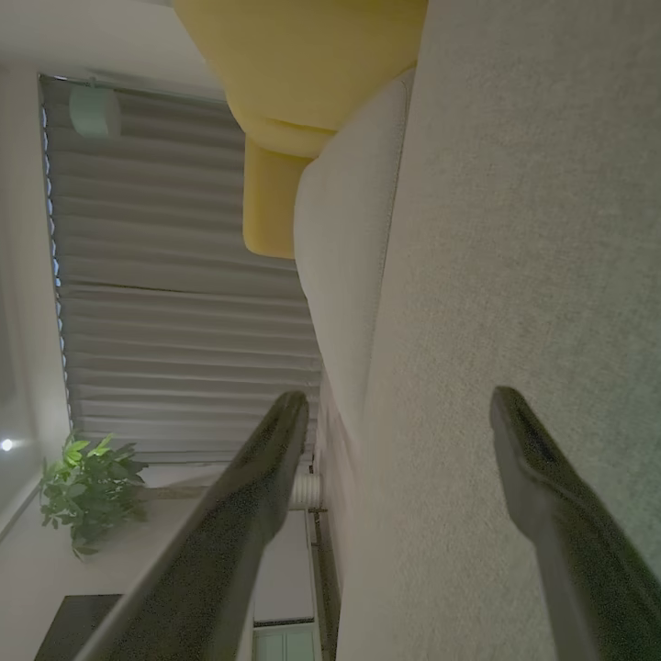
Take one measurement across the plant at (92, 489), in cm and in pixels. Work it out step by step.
Real size: about 72.4 cm
Endpoints: (92, 447), (92, 553)
Size in the image = 553 - 447 = 106 px
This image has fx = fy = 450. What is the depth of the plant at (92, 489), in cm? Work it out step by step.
Depth = focal length * real size / size in the image = 450 * 72.4 / 106 = 307.4 cm
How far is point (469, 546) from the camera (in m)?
0.20
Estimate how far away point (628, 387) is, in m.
0.12
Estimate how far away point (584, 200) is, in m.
0.14
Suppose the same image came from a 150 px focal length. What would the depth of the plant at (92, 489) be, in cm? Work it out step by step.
Depth = focal length * real size / size in the image = 150 * 72.4 / 106 = 102.5 cm
